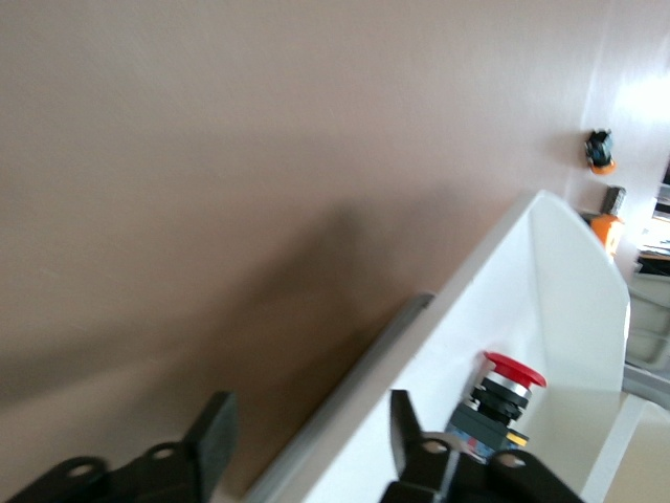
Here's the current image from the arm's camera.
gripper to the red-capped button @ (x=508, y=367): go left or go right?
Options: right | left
right
